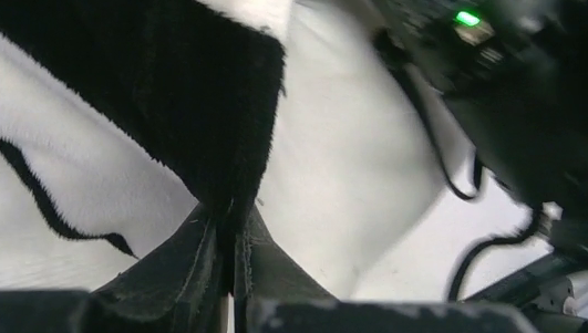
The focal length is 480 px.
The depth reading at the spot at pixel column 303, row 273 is 0.087 m.
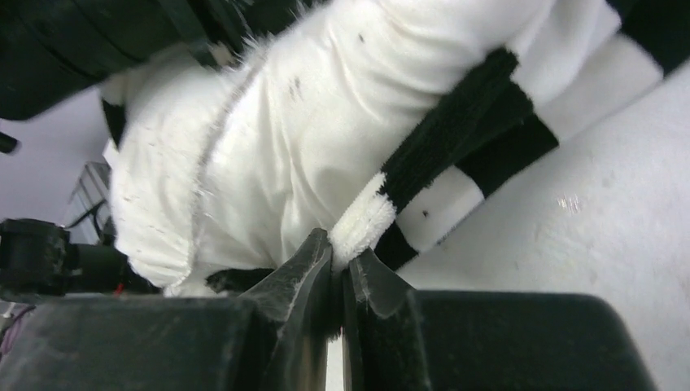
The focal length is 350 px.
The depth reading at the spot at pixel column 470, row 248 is 0.223 m.
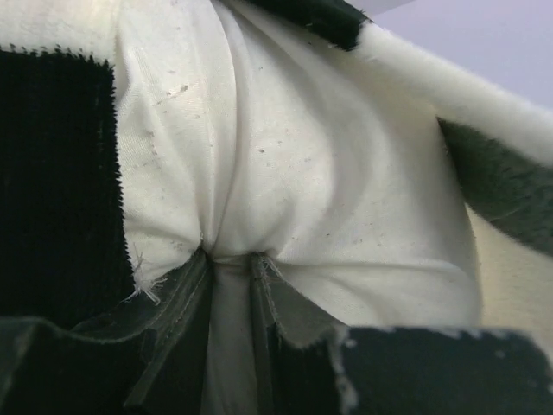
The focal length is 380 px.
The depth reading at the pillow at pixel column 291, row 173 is 0.128 m.
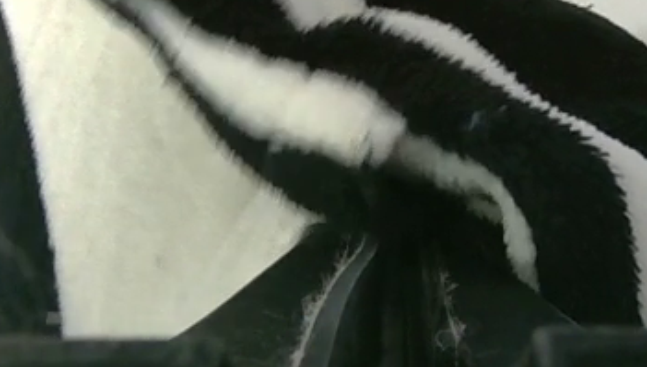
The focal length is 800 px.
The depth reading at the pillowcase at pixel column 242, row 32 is 0.137 m.
